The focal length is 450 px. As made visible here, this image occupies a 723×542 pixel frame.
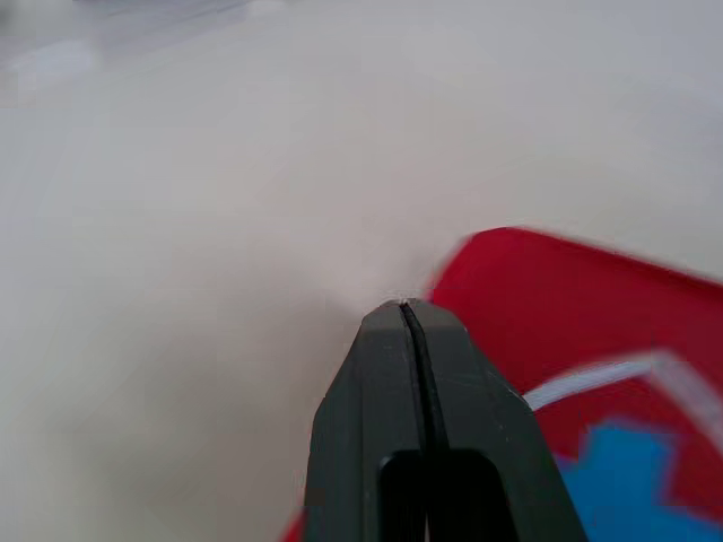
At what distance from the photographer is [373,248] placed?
166 mm

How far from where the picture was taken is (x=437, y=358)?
6.6 centimetres

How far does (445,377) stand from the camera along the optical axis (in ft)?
0.21

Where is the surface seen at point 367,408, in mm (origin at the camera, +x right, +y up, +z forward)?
(0, -18, 60)

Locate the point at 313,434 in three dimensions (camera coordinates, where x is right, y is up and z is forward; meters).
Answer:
(-0.007, -0.021, 0.059)

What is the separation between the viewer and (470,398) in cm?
6.1

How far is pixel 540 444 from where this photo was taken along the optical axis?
0.190 ft

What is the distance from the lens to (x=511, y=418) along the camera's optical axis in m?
0.06

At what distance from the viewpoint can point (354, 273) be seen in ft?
0.52

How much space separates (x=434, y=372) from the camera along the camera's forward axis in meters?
0.06

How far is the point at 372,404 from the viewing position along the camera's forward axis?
0.06 metres
